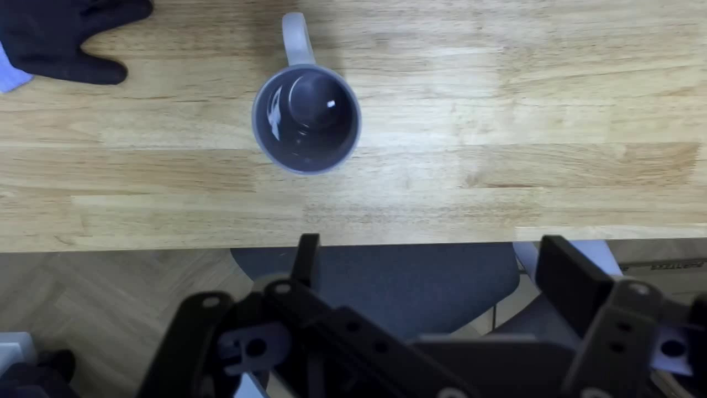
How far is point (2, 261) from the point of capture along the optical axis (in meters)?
1.260

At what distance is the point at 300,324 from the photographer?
0.098m

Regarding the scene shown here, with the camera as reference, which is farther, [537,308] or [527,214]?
[537,308]

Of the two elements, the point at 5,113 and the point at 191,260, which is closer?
the point at 5,113

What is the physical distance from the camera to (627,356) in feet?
0.270

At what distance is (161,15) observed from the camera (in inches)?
15.52

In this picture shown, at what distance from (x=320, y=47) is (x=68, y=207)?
33.9 cm

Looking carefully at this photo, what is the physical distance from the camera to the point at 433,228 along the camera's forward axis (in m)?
0.488

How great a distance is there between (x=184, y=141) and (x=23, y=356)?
1.347m

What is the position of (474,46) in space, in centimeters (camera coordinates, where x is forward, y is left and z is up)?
(41.3, -12.0, 15.8)

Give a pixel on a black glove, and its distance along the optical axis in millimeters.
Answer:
(58, 41), 386 millimeters

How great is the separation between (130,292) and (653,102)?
4.679 feet

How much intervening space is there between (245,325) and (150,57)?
1.276ft

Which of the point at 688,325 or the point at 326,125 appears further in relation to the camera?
the point at 326,125

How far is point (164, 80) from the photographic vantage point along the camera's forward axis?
416 millimetres

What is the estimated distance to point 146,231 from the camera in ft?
1.569

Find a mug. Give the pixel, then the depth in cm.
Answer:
(306, 122), 43.0 cm

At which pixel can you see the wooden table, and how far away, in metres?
(469, 127), 0.444 metres

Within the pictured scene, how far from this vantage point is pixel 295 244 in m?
0.490

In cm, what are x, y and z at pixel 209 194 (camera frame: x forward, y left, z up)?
(46.3, 16.7, 0.8)
